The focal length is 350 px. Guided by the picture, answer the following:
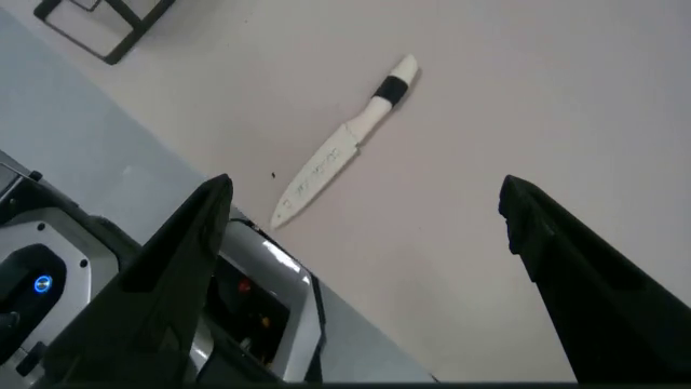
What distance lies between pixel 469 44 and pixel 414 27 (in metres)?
0.054

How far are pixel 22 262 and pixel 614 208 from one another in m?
0.520

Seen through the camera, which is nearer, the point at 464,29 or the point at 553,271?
the point at 553,271

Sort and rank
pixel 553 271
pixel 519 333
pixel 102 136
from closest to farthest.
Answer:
pixel 553 271 < pixel 519 333 < pixel 102 136

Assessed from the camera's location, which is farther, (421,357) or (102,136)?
(102,136)

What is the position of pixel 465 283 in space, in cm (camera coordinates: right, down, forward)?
(9.8, 7.1, 28.4)

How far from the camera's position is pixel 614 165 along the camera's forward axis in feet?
0.966

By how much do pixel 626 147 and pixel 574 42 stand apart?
10.6cm

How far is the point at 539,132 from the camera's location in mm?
306

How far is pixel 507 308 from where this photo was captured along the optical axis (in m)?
0.276

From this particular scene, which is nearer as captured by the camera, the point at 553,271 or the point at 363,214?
the point at 553,271

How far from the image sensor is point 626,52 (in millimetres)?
314

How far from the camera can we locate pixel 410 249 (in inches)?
11.57

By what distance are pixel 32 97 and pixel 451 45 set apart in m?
1.405

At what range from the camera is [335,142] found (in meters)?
0.316

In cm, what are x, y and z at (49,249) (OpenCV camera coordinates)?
(-27.1, 5.0, 32.4)

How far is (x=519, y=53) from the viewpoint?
32.3cm

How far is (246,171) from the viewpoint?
0.325 metres

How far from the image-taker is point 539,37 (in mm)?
325

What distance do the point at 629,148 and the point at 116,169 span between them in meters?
1.201

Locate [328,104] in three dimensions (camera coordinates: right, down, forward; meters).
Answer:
(-0.014, -0.085, 0.331)

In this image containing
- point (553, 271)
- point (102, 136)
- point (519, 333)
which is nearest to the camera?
point (553, 271)

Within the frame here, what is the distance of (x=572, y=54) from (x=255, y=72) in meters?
0.296
